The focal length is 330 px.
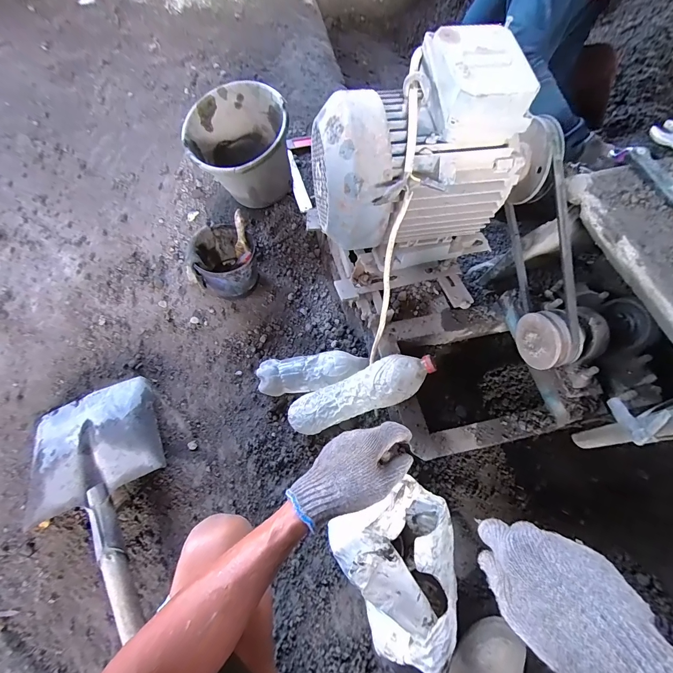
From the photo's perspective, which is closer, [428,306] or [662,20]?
[428,306]

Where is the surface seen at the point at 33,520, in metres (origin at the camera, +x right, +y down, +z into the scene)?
(-0.519, 0.314, 0.564)

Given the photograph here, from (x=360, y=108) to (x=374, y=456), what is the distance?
444 millimetres

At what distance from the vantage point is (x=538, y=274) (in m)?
0.820

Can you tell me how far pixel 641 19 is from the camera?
1251 mm

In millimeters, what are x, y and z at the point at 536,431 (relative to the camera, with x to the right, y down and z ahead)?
(382, 182, 629)

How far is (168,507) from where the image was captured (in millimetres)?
649

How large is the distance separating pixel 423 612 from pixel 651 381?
57.5 centimetres

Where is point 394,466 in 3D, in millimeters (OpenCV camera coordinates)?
(65, 146, 369)

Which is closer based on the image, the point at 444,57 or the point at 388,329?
the point at 444,57

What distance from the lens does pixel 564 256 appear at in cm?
54.2

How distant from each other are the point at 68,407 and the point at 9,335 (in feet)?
0.877

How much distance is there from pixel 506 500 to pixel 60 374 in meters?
1.018

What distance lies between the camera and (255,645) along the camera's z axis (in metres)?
0.366

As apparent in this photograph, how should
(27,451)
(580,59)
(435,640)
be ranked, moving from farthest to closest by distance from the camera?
(580,59), (27,451), (435,640)

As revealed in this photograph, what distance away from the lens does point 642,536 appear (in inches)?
26.61

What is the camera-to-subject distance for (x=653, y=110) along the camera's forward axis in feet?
3.938

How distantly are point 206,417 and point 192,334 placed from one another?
22.2 cm

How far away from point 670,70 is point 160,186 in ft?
5.941

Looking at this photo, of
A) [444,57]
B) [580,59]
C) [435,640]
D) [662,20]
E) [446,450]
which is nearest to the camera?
[435,640]

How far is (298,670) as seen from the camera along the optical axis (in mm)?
541

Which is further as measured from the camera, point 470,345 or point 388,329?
point 470,345

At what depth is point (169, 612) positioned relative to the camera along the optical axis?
30.1 centimetres
